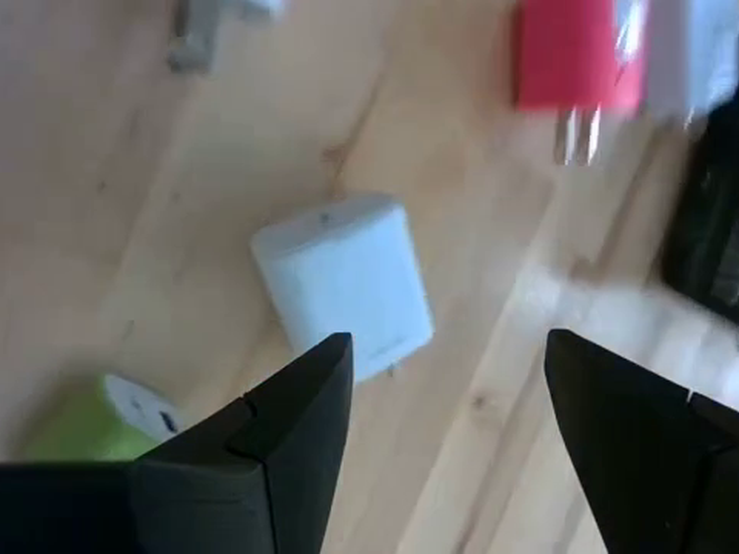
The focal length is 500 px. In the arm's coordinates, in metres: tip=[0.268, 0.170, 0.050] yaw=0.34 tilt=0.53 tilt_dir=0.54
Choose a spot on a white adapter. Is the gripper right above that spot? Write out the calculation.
White adapter: at (336, 259)
Spot straight below the gripper: (389, 313)
Gap right in the image ≈ -0.015 m
Gap up in the image ≈ 0.017 m
Image right, in the arm's axes = (cos(yaw), sin(yaw)) = (cos(0.34), sin(0.34)) = (0.943, 0.333)
Image up, in the arm's axes = (-sin(yaw), cos(yaw)) = (-0.333, 0.943)
Move = gap right × image right + gap up × image up = -0.015 × (0.943, 0.333) + 0.017 × (-0.333, 0.943) = (-0.020, 0.011) m
Target = tip + move = (0.268, 0.170) + (-0.020, 0.011) = (0.248, 0.181) m
Distance to move = √((-0.020)² + 0.011²) = 0.023 m
Lined up (within 0.02 m)? 0.023 ≥ 0.02, so no
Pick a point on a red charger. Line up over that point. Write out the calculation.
Red charger: at (582, 48)
Spot straight below the gripper: (389, 313)
Gap right in the image ≈ 0.067 m
Gap up in the image ≈ 0.074 m
Image right, in the arm's axes = (cos(yaw), sin(yaw)) = (cos(0.34), sin(0.34)) = (0.943, 0.333)
Image up, in the arm's axes = (-sin(yaw), cos(yaw)) = (-0.333, 0.943)
Move = gap right × image right + gap up × image up = 0.067 × (0.943, 0.333) + 0.074 × (-0.333, 0.943) = (0.039, 0.092) m
Target = tip + move = (0.268, 0.170) + (0.039, 0.092) = (0.307, 0.262) m
Distance to move = √(0.039² + 0.092²) = 0.100 m
Lined up to begin with (within 0.02 m)? 0.100 ≥ 0.02, so no
